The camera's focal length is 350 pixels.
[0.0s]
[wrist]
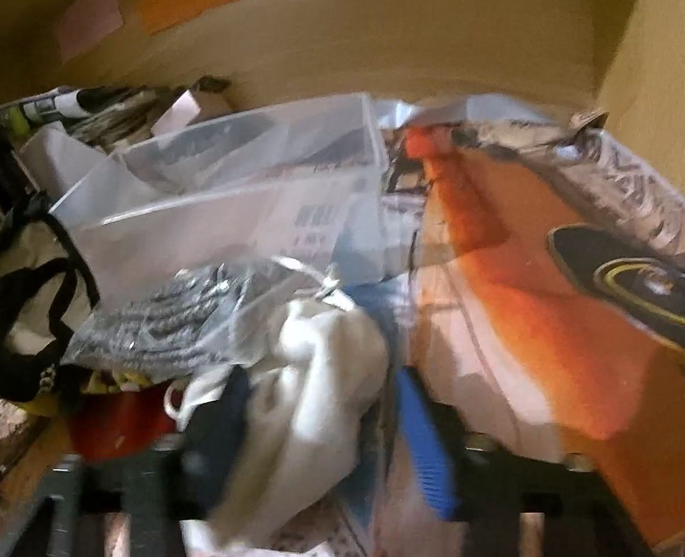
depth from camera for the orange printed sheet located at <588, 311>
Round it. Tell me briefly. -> 15 cm or so.
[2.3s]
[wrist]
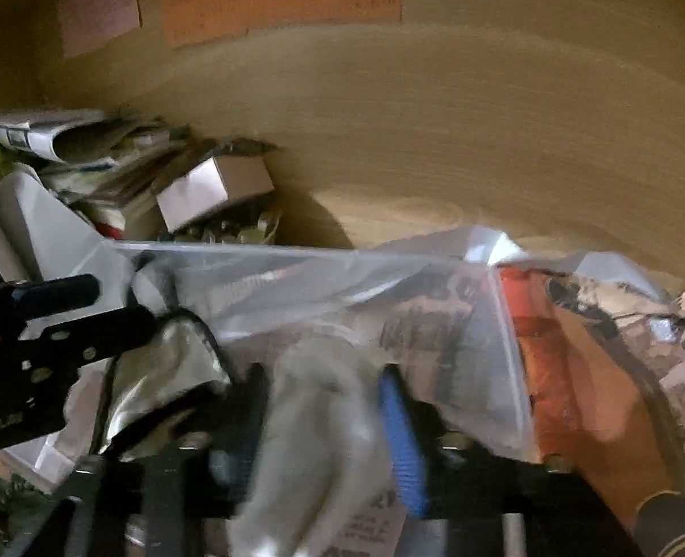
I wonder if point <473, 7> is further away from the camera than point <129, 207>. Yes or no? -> No.
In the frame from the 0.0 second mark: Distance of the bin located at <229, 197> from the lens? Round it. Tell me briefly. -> 16 cm.
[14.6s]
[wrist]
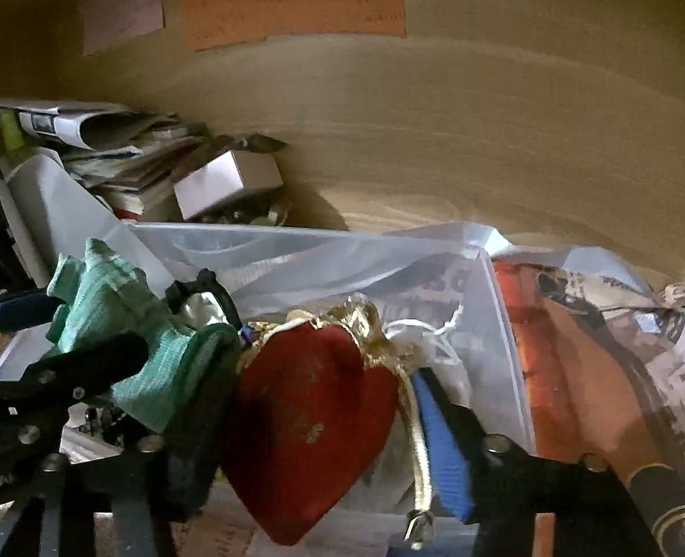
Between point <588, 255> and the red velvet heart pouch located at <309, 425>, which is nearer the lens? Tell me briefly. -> The red velvet heart pouch located at <309, 425>, by the look of it.
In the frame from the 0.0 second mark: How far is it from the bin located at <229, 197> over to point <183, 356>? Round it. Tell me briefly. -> Roughly 8 cm in a straight line.
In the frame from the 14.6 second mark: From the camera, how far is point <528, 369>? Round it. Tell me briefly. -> Depth: 22 cm.
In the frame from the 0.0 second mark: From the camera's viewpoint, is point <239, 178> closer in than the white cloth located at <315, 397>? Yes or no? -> No.
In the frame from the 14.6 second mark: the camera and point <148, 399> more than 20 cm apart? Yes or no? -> No.
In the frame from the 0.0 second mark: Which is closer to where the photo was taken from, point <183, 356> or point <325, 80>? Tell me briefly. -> I'd say point <183, 356>.
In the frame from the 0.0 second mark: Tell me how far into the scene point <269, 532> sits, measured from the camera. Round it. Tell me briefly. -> The camera is 9 cm from point <269, 532>.
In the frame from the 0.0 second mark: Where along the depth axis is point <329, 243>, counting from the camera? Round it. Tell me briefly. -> That's 18 cm.
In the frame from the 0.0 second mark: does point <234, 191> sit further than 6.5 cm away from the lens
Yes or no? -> Yes.
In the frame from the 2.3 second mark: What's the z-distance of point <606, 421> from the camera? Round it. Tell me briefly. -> About 17 cm.
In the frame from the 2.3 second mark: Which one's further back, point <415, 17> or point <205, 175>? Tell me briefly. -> Point <205, 175> is the more distant one.
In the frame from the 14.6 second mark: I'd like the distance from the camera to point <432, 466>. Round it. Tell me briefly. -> 9 cm or so.
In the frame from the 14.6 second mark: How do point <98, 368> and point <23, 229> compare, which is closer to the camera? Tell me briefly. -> Closer: point <98, 368>
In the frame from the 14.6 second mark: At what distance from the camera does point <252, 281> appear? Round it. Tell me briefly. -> It's 27 cm away.
